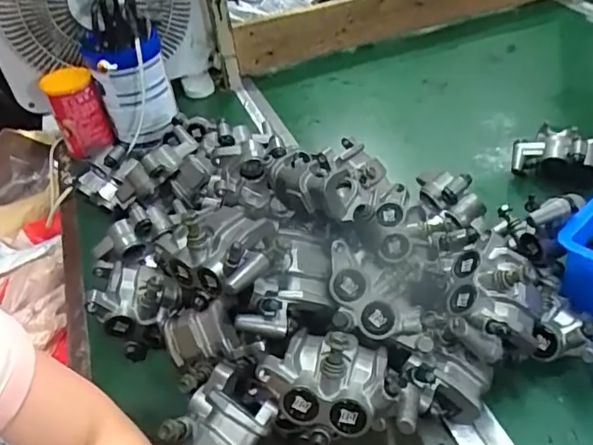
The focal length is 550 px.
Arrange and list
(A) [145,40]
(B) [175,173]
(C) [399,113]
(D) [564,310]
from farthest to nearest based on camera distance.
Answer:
(C) [399,113]
(A) [145,40]
(B) [175,173]
(D) [564,310]

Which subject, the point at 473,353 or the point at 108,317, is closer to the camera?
the point at 473,353

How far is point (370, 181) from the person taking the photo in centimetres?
58.9

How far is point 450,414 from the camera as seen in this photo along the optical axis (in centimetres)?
42.9

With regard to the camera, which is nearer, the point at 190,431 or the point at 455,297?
the point at 190,431

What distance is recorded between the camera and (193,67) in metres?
0.93

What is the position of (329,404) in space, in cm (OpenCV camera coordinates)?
(2.2, 12.3, 36.9)

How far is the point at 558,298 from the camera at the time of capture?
0.46 meters

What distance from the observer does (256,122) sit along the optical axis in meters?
0.84

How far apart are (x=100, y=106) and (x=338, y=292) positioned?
1.665 feet

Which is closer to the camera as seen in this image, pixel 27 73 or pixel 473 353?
pixel 473 353

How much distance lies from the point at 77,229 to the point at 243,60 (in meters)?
0.46

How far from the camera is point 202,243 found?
0.42m

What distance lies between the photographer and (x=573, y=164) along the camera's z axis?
619 mm

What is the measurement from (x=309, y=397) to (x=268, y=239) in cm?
12.8

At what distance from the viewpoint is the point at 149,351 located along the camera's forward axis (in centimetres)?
52.1

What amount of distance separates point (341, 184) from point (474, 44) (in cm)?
63.7

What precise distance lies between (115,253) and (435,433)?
13.74 inches

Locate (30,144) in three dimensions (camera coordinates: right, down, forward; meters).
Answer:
(-0.510, -0.149, 1.054)

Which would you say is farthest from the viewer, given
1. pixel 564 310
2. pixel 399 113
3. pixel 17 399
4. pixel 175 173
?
pixel 399 113

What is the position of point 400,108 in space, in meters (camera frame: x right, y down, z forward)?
(0.157, -0.171, 0.824)

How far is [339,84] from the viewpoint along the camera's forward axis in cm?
91.0

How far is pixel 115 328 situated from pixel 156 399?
7.5 centimetres
